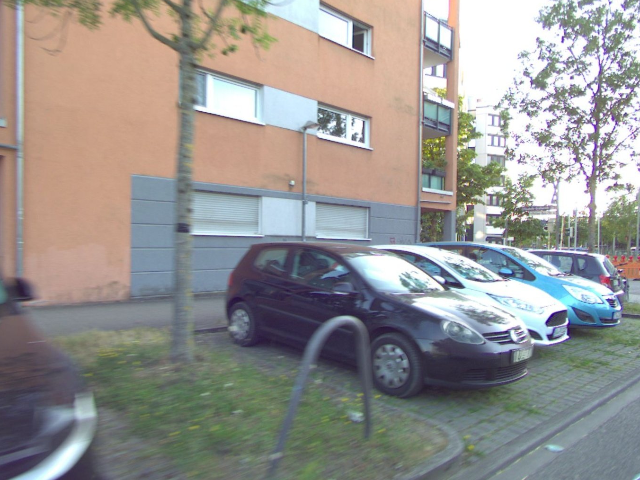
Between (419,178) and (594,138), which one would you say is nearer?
(594,138)

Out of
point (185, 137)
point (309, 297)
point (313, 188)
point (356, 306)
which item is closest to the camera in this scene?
point (185, 137)

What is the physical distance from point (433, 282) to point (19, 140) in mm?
7407

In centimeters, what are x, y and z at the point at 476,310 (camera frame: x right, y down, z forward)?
(154, 68, 489)

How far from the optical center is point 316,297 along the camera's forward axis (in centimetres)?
554

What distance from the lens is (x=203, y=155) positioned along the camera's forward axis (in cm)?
1084

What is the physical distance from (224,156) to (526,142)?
9632 mm

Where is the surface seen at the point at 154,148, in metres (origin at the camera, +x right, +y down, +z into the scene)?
(-3.62, -1.92, 9.94)

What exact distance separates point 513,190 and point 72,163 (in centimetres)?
3405

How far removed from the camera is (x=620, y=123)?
13.8 m

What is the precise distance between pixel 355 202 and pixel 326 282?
9.01 meters

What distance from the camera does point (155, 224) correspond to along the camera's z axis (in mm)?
9972

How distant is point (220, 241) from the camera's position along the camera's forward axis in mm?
11203

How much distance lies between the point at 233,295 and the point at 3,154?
16.8ft

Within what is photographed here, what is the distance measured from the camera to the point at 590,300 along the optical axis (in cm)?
849

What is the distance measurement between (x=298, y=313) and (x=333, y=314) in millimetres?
564

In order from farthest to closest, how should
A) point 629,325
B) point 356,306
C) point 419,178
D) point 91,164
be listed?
point 419,178 → point 629,325 → point 91,164 → point 356,306

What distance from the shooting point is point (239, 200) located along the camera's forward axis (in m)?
11.8

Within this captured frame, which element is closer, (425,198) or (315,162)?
(315,162)

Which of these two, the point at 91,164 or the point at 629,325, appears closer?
the point at 91,164

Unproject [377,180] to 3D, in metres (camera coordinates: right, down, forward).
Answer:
(1.82, -1.84, 15.62)

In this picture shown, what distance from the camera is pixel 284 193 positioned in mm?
12695

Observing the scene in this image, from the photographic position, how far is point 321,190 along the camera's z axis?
1373cm
